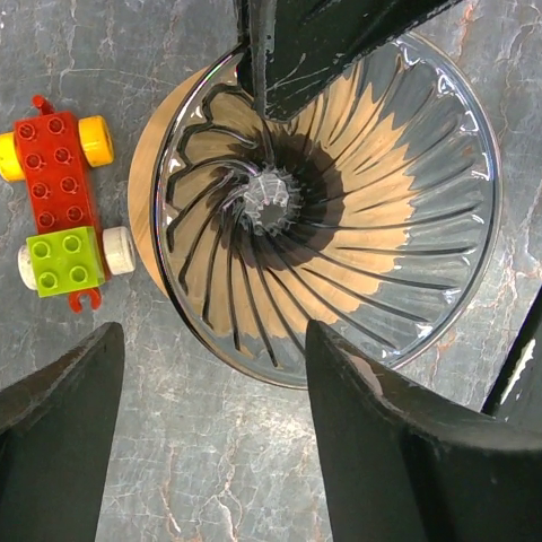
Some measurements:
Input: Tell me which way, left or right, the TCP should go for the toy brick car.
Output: left
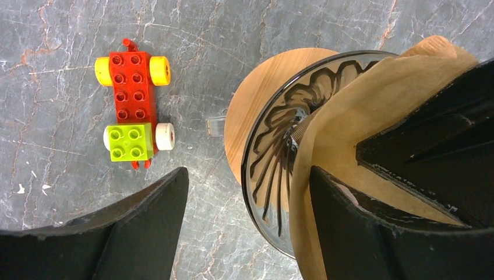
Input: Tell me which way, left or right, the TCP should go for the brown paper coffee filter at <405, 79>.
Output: right
